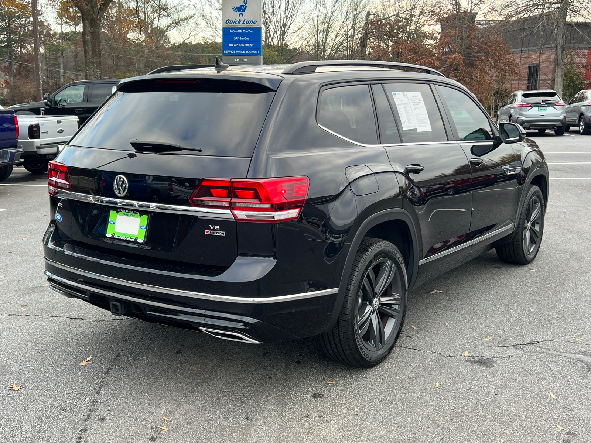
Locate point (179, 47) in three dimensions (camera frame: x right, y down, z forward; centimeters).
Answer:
(-1023, -1536, 4844)

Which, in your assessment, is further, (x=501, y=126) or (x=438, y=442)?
(x=501, y=126)

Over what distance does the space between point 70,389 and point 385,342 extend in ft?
6.25

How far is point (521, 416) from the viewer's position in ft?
9.37

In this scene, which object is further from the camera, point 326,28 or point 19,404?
point 326,28

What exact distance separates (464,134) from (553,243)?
2.84m

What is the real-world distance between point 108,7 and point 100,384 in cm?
2708

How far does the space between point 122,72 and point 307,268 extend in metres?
61.6

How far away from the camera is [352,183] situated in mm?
3037

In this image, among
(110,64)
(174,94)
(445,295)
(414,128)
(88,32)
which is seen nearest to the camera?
(174,94)

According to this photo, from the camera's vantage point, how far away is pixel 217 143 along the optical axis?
2.80m

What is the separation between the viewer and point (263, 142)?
2.74 m

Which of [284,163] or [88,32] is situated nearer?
[284,163]

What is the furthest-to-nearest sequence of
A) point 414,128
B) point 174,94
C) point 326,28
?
point 326,28
point 414,128
point 174,94

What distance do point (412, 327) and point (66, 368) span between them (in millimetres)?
2374

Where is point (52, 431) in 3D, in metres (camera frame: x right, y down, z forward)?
(-1.20, 1.04, 2.71)

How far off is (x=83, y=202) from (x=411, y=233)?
6.65 feet

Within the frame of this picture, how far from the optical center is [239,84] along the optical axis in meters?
2.96

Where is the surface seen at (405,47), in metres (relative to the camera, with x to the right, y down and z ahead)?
(5.42, -8.57, 27.02)

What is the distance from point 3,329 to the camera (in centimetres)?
397

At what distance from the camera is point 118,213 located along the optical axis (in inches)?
118

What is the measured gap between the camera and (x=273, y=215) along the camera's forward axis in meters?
2.65

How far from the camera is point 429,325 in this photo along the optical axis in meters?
4.09
